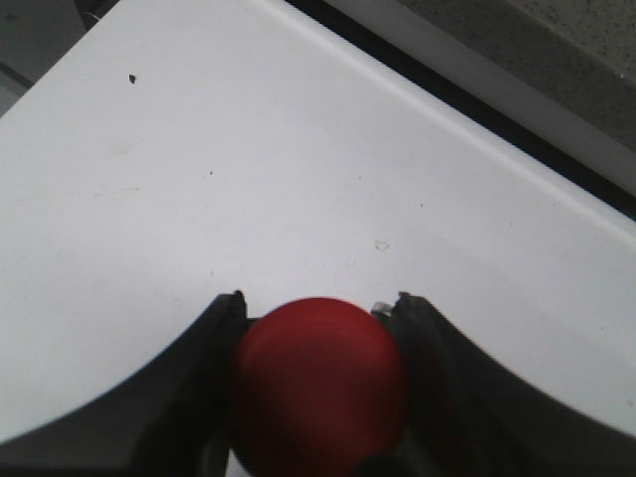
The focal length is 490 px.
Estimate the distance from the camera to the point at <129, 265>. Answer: Estimated at 0.275 m.
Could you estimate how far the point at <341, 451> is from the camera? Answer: 0.096 m, roughly.
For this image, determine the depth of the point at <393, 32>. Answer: 0.330 m from the camera.
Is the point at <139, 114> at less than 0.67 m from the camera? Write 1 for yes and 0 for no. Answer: 1
